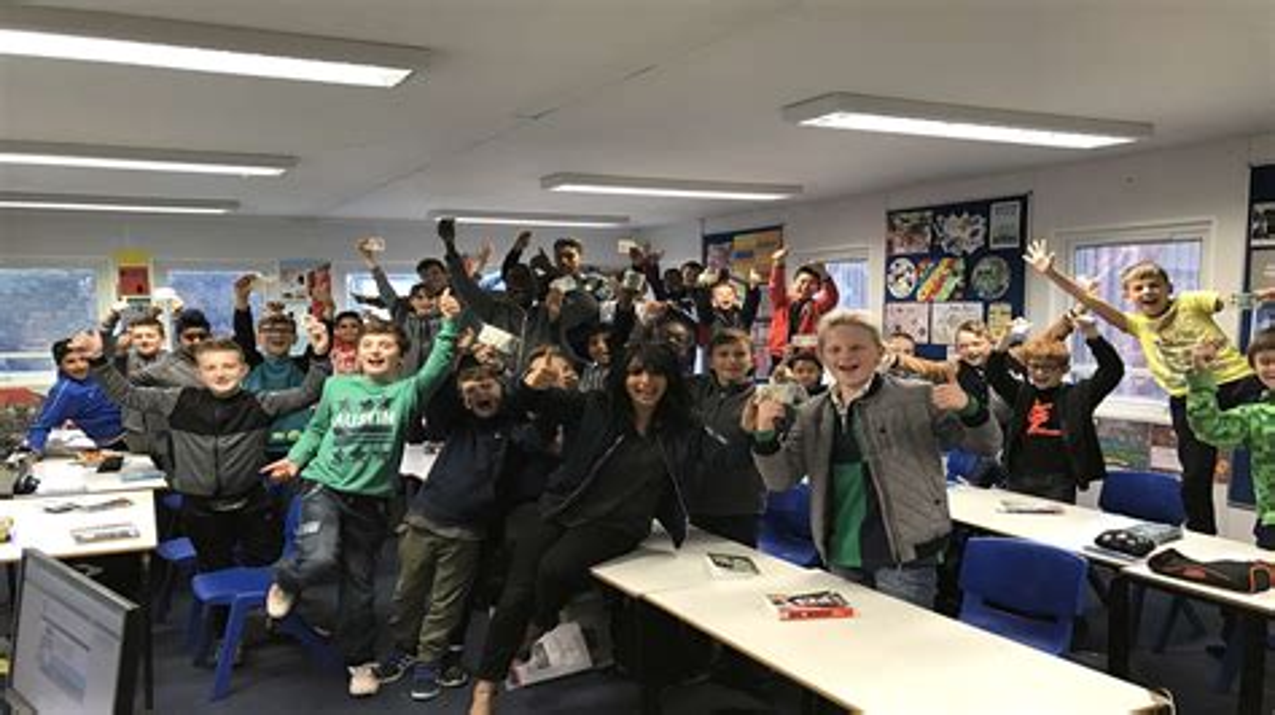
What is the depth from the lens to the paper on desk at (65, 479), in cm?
430.1
